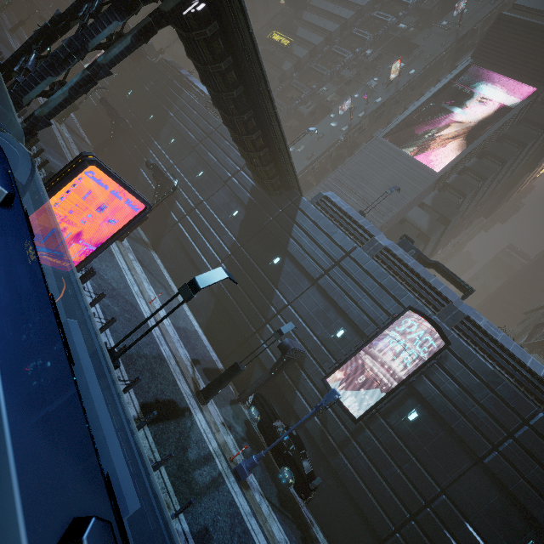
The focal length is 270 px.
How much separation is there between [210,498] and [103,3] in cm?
1772

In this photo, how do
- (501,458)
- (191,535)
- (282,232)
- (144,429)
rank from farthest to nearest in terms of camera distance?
(282,232) → (501,458) → (144,429) → (191,535)

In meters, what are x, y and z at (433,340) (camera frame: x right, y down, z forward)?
(8.85, 3.76, 14.95)

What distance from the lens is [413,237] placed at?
31.2 m

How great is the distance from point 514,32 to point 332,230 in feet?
115

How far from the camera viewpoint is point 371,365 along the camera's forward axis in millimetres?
15773

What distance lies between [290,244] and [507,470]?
16138 mm

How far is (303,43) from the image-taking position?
41.8 metres

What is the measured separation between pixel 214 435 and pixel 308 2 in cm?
6489

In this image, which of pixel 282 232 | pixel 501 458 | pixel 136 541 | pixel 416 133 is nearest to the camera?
pixel 136 541

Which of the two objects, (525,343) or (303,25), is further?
(303,25)

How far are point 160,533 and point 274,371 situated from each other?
961cm

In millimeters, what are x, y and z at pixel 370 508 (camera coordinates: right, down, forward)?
(4802, 11579, 13305)

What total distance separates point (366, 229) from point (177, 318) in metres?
13.9

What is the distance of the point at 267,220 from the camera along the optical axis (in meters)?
20.7

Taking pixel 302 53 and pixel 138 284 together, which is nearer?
pixel 138 284

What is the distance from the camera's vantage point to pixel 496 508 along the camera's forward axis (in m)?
12.2

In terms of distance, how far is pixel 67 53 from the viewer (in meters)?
9.28

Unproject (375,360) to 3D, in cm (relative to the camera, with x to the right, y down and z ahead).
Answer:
(593, 510, 1561)

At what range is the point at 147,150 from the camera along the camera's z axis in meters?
27.8

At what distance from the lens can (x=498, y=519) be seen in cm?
1209

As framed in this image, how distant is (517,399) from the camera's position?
13.1 m

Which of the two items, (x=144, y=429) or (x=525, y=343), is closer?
(x=144, y=429)
